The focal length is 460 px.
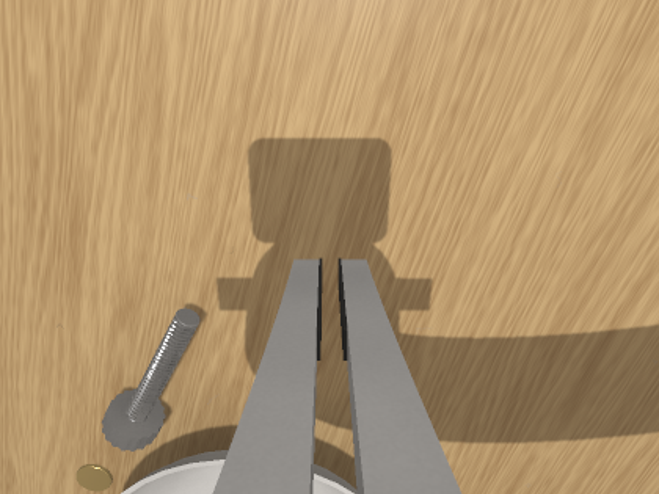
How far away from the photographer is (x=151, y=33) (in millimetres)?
170

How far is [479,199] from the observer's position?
0.659 ft

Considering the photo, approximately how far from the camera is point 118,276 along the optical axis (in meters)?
0.222

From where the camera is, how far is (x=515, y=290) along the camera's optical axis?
0.730 feet

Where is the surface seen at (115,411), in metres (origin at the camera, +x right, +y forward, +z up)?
(-0.107, 0.237, -0.081)

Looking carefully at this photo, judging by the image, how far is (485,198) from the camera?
0.201 meters

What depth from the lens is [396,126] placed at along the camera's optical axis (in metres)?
0.186

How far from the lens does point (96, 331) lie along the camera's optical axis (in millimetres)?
238

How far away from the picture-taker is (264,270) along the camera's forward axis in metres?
0.219

